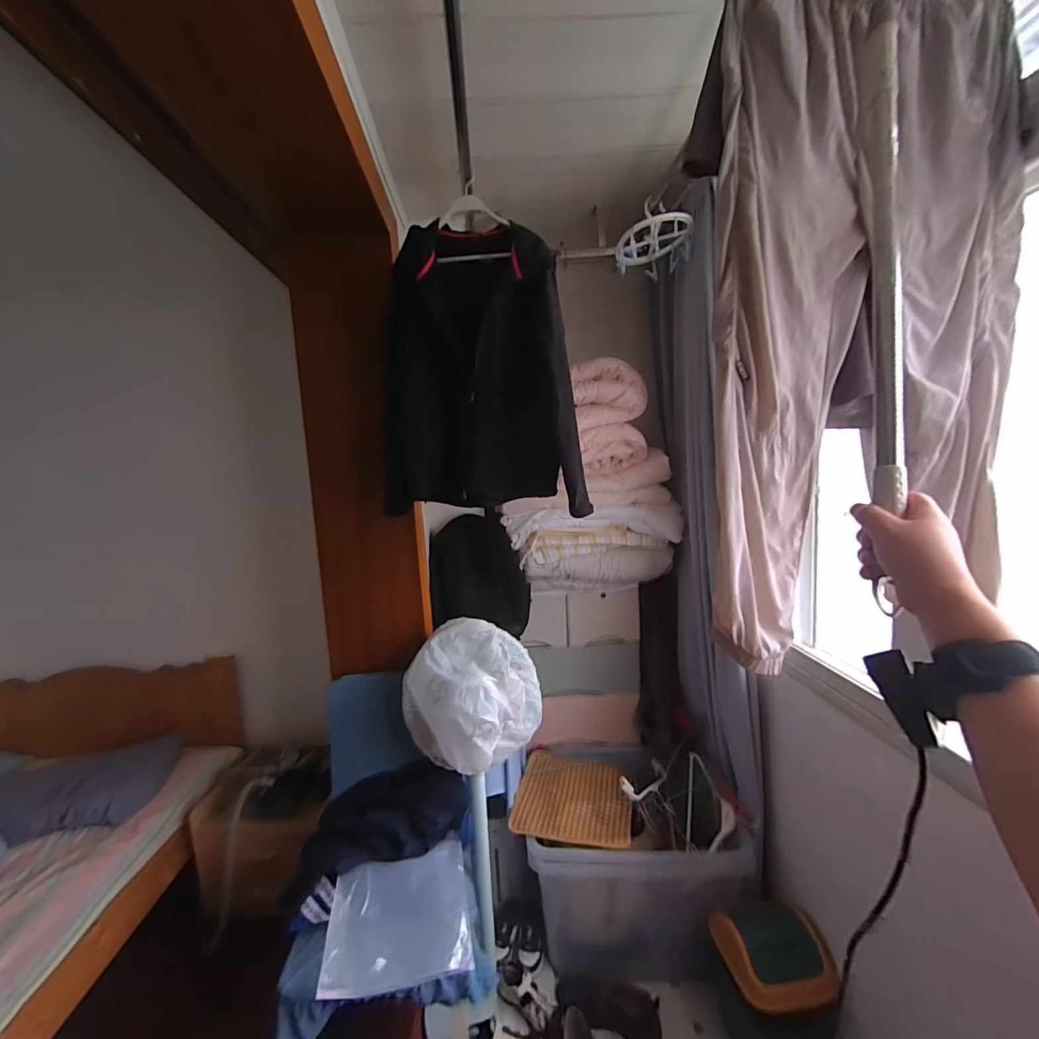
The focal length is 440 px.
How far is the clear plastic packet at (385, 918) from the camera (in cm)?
112.5
